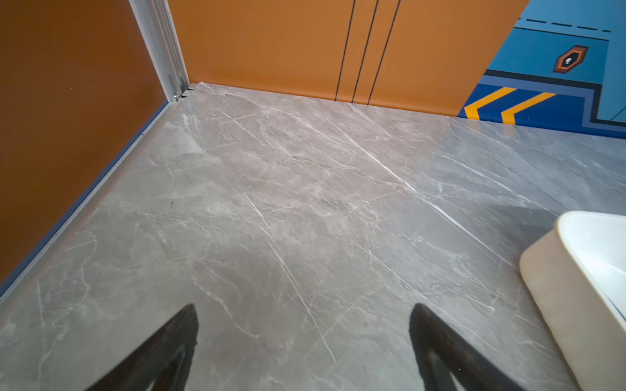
Say how far the tool tip is from the bin at (x=558, y=270). A rough figure will do. Don't use digits.
twenty-five centimetres
